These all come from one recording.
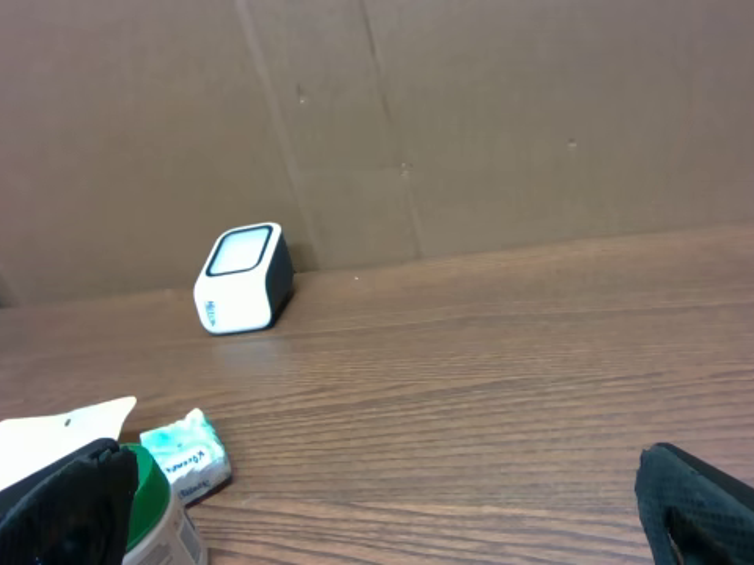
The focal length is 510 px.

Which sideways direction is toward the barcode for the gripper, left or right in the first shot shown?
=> left
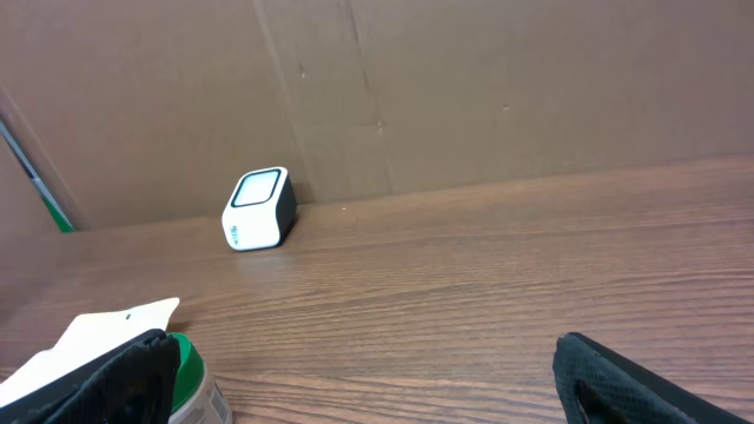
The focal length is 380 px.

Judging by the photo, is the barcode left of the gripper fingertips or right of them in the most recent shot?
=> left
